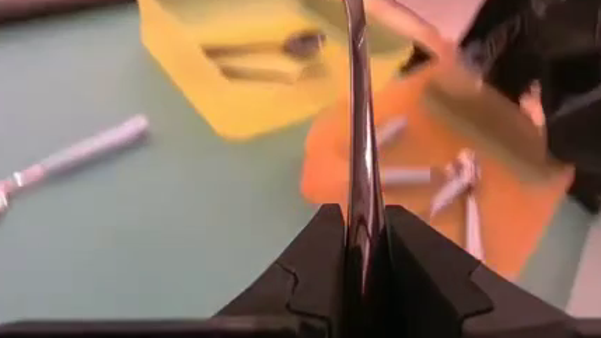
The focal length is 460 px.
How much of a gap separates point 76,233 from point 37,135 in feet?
0.319

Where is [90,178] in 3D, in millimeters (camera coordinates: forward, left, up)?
(344, 156, -7)

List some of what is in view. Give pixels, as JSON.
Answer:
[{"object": "dark-handled spoon", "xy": [353, 58]}]

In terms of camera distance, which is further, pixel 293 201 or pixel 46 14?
pixel 46 14

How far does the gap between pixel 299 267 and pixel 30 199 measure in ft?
1.009

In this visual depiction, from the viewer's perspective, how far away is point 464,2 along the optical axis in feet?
10.050

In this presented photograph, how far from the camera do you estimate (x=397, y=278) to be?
0.290ft

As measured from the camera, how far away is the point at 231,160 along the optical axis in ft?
1.309

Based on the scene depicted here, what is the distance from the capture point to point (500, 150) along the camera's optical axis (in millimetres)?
519

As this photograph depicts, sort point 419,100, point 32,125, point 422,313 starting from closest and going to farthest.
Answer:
point 422,313 < point 32,125 < point 419,100

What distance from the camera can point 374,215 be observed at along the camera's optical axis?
9.2 cm

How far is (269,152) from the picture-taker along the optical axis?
0.419m

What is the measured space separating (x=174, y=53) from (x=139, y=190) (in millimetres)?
141

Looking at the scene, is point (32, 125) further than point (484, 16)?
No

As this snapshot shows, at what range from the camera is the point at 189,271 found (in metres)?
0.319

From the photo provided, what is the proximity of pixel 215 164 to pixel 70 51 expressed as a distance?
0.184 metres

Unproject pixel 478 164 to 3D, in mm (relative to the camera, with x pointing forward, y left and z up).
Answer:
(488, -195, 5)

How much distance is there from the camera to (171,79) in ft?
1.455
